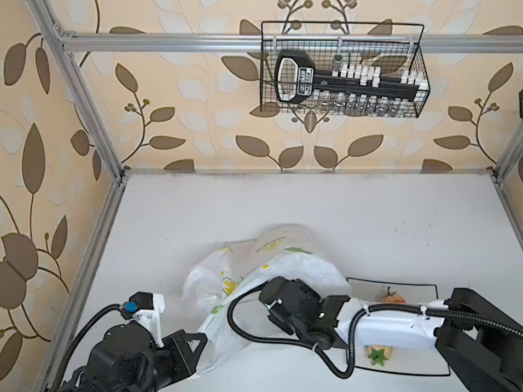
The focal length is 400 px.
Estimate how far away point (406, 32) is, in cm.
92.4
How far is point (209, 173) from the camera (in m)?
1.236
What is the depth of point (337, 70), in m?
0.834
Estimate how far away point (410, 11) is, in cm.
89.2
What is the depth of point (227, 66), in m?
1.004
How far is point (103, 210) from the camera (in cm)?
120.6
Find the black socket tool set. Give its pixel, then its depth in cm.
(297, 81), 86.3 cm
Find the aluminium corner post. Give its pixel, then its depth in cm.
(516, 147), 117.2 cm
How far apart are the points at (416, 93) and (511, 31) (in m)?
0.303
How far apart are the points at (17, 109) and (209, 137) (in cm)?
47.6
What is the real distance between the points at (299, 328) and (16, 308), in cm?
59.5
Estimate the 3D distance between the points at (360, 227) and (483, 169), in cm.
47.4
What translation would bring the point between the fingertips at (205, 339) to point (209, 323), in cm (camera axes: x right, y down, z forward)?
0.4, -2.5, 1.2
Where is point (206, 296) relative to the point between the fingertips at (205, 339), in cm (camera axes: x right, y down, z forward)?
-1.9, -5.4, 10.3
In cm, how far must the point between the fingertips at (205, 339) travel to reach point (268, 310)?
12.0
